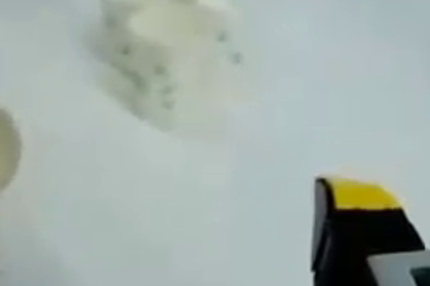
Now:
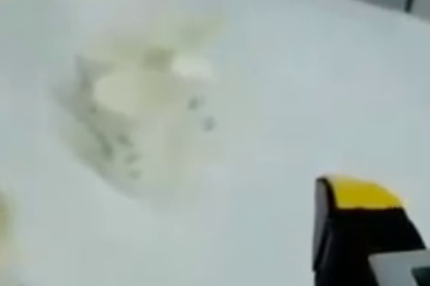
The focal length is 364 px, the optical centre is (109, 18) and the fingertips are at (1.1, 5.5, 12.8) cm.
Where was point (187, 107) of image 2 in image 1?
[216, 39]
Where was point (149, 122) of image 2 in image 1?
[183, 54]
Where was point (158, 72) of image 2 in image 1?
[188, 7]
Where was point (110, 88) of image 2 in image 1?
[144, 21]
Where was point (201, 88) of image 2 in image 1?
[228, 22]
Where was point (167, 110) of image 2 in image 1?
[198, 42]
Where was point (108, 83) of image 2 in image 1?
[141, 17]
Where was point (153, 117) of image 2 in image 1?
[186, 49]
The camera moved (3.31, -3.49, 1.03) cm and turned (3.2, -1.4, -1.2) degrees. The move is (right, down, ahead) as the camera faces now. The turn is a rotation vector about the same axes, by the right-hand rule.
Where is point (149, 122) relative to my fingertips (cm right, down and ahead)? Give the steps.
Same point in image 1: (183, 54)
Lens distortion: too large to triangulate
Depth ≈ 25.6 cm
Right of the camera ≈ 2.9 cm
Down from the camera ≈ 7.6 cm
Offset = (right, down, depth) − fingertips = (2.9, 7.6, 25.6) − (1.1, 5.5, 12.8) = (1.8, 2.1, 12.8) cm
Between the fingers? no
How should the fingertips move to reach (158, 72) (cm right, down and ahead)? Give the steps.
Same point in image 1: (188, 7)
Lens distortion: small
Without the rotation = (188, 7) rotated by (-3.2, 1.4, 1.2) degrees = (197, 29)
Parallax in y = 29 − 72 = -43 px
Pixels from centre = 29 − 18 = 11 px
Depth = (focal length × move down − pixels from centre × move ahead) ÷ parallax = (364 × (-3.49) − 11 × 1.03) ÷ (-43) = (-1270.36 − 11.33) ÷ (-43) = -1281.69 ÷ (-43) = 29.8 cm
Right of the camera = (x − centre x) × depth ÷ focal length = (158 − 109) × 29.8 ÷ 364 = 4.0 cm
Down from the camera = (y − centre y) × depth ÷ focal length = (72 − 18) × 29.8 ÷ 364 = 4.4 cm
Offset = (right, down, depth) − fingertips = (4.0, 4.4, 29.8) − (1.1, 5.5, 12.8) = (2.9, -1.1, 17.0) cm
Between the fingers? no
